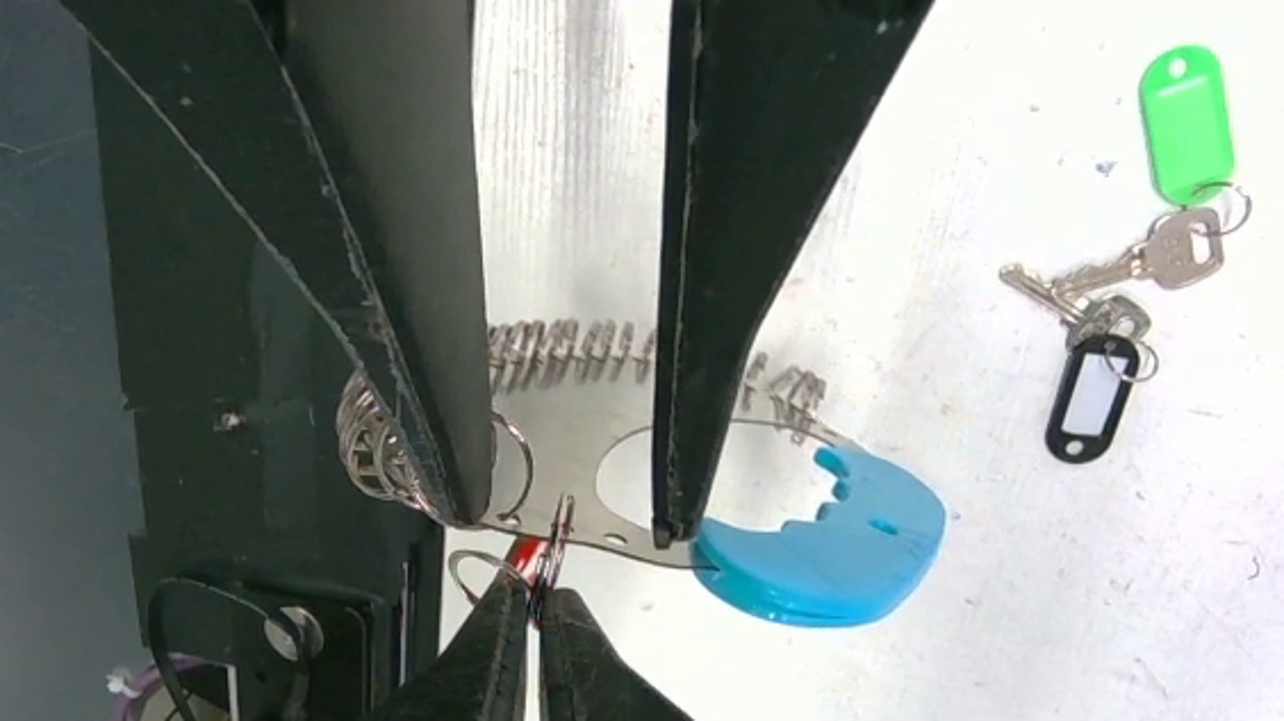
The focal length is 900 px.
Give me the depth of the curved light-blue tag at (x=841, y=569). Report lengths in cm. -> Around 17 centimetres
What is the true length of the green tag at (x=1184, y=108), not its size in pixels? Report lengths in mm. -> Around 49 millimetres
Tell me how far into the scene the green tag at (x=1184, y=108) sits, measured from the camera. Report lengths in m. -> Around 0.28 metres
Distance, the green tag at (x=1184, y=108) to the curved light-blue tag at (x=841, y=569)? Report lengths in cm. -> Around 23 centimetres
